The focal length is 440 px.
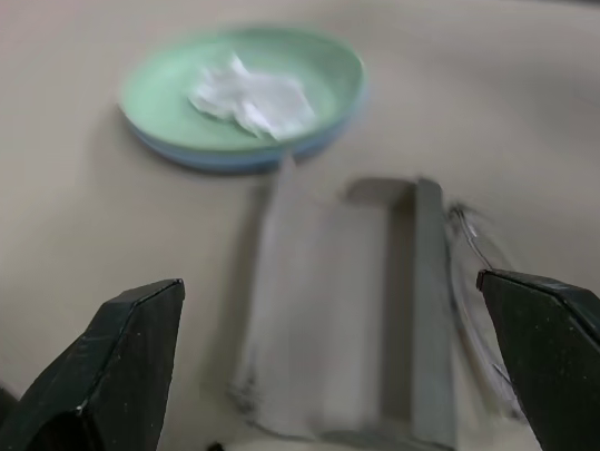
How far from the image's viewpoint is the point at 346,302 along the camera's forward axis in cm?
22.6

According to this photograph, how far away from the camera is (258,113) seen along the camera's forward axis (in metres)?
0.330

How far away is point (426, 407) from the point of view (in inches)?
7.47

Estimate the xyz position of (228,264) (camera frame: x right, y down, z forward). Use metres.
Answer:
(-0.043, 0.023, 0.261)

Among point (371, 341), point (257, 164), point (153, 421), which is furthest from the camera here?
point (257, 164)

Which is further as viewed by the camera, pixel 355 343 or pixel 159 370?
pixel 355 343

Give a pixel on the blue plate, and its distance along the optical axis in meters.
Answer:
(223, 157), 0.300 meters

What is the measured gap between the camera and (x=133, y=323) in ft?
0.236

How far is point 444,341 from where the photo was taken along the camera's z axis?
0.213 meters

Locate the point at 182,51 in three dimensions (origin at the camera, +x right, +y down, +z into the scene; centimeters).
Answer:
(-10.5, -15.5, 39.1)

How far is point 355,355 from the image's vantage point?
0.680ft

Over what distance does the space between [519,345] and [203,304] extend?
0.185 m

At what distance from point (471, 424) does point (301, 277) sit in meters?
0.112

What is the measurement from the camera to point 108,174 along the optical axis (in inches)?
12.47

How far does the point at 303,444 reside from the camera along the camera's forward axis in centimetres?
19.7

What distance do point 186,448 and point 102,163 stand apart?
0.719 feet

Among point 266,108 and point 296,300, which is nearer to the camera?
point 296,300

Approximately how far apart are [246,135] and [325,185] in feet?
0.248
